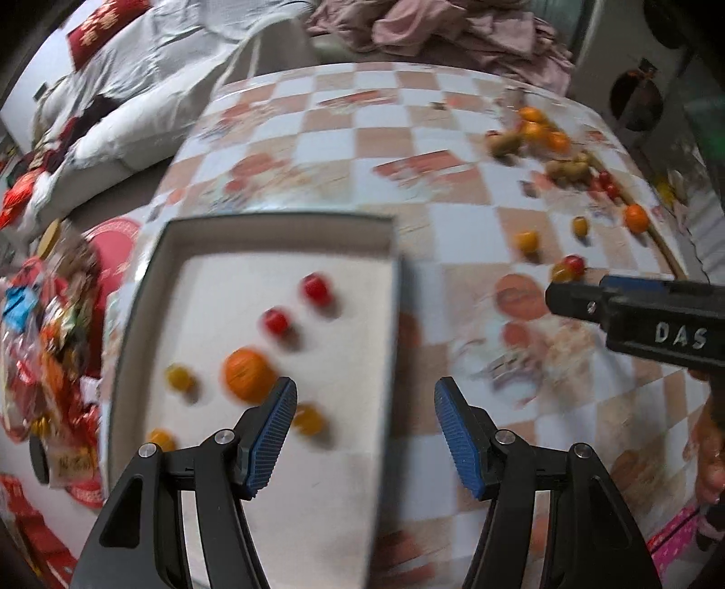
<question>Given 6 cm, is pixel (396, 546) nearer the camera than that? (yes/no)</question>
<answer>no</answer>
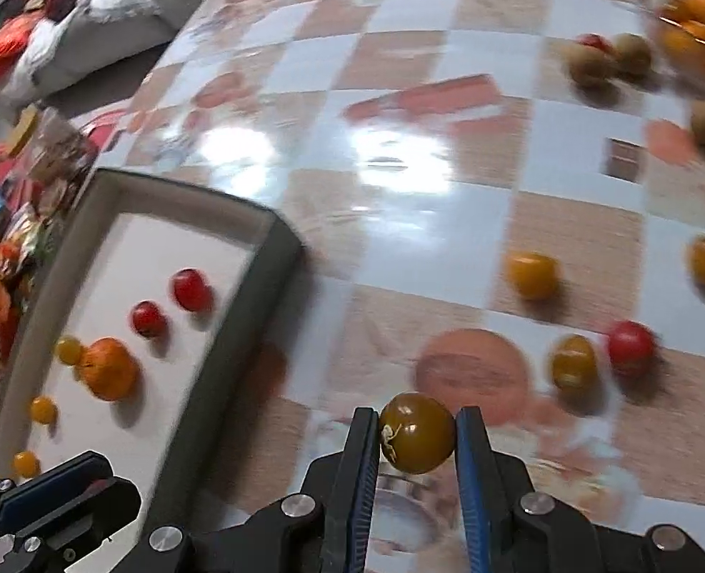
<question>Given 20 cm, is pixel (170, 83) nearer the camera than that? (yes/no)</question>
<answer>no</answer>
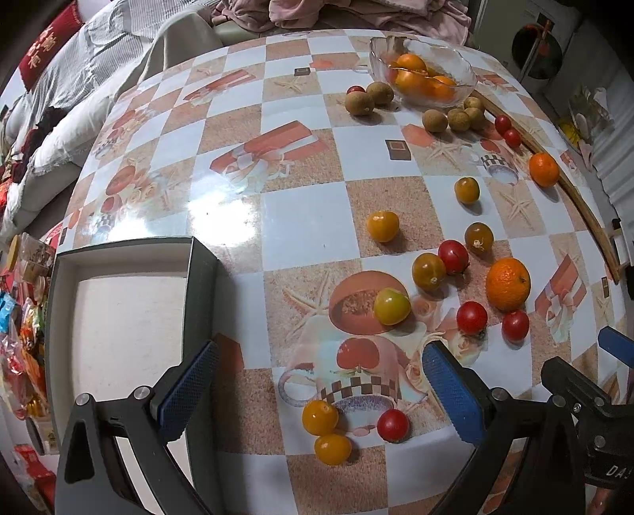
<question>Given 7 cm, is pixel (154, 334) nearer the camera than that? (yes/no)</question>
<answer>no</answer>
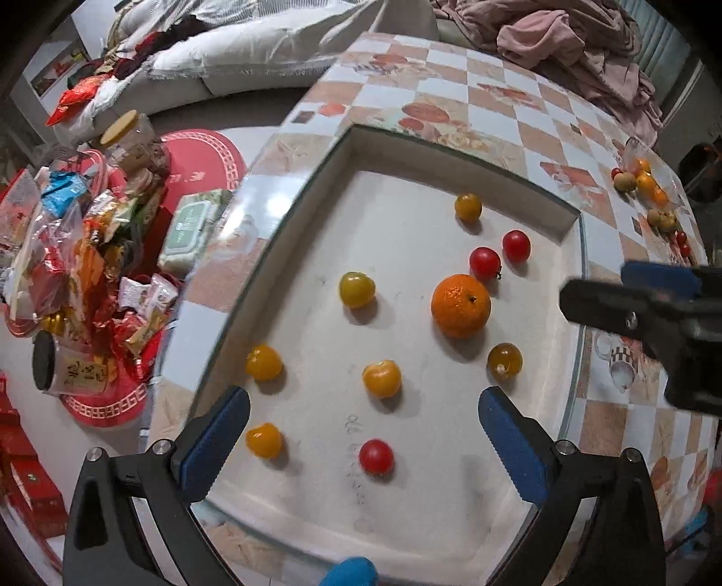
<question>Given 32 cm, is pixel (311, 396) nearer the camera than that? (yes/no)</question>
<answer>yes</answer>
